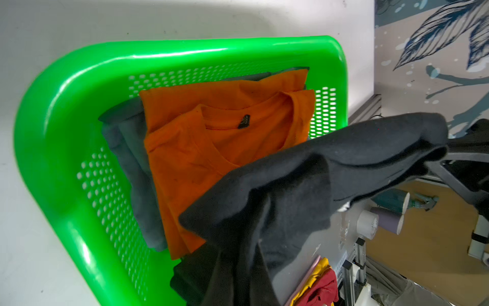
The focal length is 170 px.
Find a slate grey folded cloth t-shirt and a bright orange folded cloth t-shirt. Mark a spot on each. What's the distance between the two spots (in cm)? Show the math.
Slate grey folded cloth t-shirt: pixel (137, 186), depth ≈ 18.5 cm
Bright orange folded cloth t-shirt: pixel (212, 148), depth ≈ 18.6 cm
Offset across the image ≈ 8.9 cm
Depth offset = 18.6 - 18.5 = 0.1 cm
Total distance = sqrt(offset across the image^2 + depth offset^2) = sqrt(8.9^2 + 0.1^2) = 8.9 cm
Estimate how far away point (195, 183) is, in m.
0.187
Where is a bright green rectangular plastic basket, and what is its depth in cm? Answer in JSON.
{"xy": [53, 127], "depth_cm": 9.7}
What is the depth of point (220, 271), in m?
0.071
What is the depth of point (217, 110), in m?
0.201
